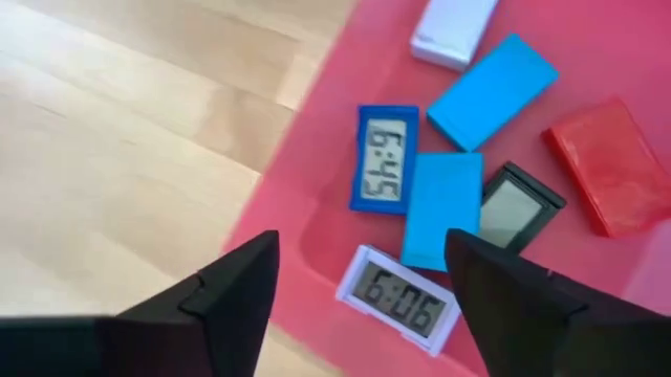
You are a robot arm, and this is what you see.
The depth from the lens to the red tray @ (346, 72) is 0.221 m.
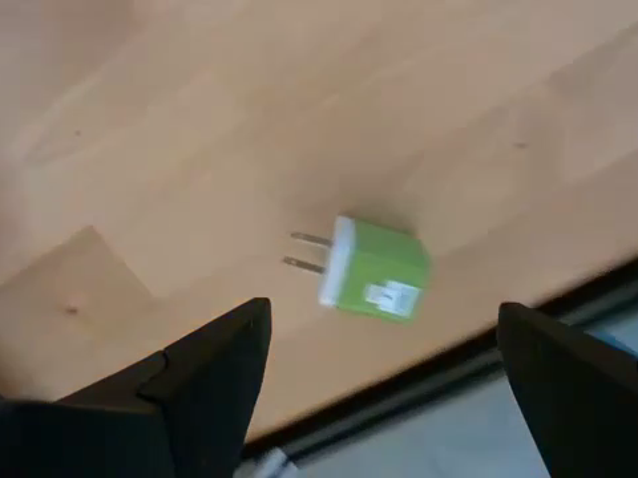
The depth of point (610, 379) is 0.064 m.
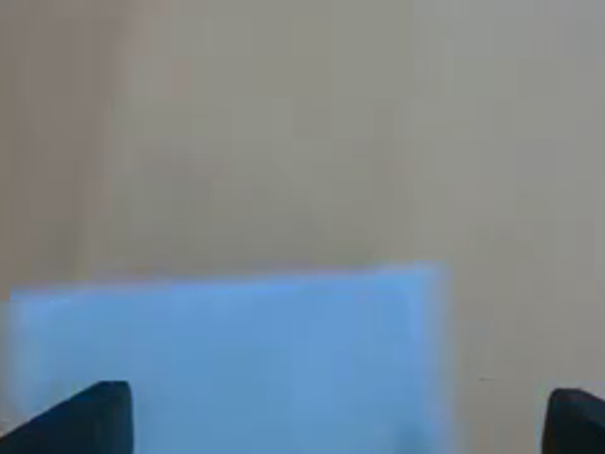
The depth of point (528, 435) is 0.138 m.
